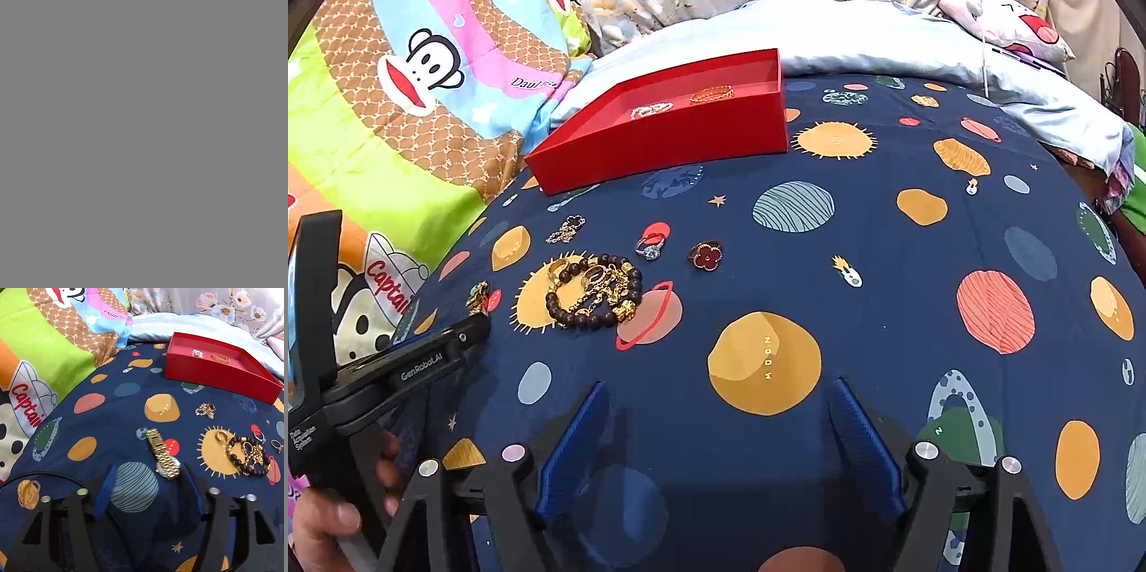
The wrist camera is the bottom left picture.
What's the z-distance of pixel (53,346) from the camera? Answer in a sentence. Relative to the camera, pixel (53,346) sits at a depth of 171 mm.
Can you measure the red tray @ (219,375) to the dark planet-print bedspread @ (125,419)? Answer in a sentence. The direct distance between the red tray @ (219,375) and the dark planet-print bedspread @ (125,419) works out to 165 mm.
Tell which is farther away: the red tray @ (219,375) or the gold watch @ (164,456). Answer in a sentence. Of the red tray @ (219,375) and the gold watch @ (164,456), the more distant from the viewpoint is the red tray.
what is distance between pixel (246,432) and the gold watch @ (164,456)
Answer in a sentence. The estimated distance from the gold watch @ (164,456) to pixel (246,432) is 124 mm.
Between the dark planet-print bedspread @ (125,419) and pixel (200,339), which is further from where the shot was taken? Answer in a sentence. Comparing the dark planet-print bedspread @ (125,419) and pixel (200,339), the more distant object is pixel (200,339).
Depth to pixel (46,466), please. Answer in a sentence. Pixel (46,466) lies at roughly 121 mm from the camera.
